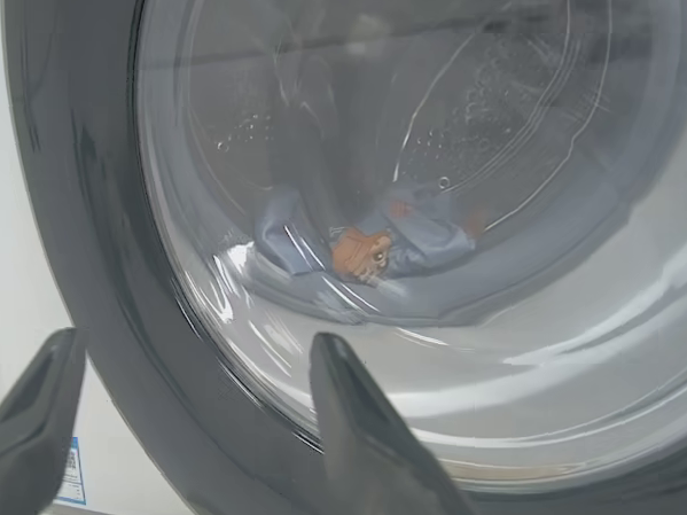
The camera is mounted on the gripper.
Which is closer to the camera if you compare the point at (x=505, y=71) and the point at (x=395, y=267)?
the point at (x=505, y=71)
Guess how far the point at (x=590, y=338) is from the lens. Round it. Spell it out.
forty-five centimetres
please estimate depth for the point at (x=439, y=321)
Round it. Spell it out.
forty-six centimetres
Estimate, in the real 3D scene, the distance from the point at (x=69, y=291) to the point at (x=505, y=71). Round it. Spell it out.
thirty-three centimetres
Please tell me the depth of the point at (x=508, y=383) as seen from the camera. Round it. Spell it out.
forty-six centimetres
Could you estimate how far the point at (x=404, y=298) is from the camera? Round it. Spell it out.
forty-five centimetres
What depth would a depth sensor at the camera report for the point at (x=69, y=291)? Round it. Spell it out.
thirty-eight centimetres
